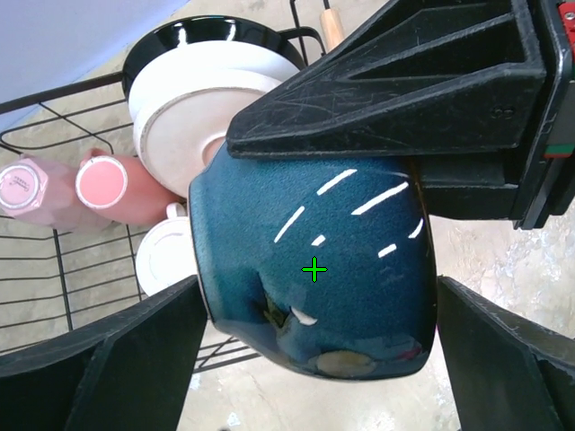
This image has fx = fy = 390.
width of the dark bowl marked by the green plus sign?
72 millimeters.
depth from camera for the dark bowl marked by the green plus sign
106 millimeters.
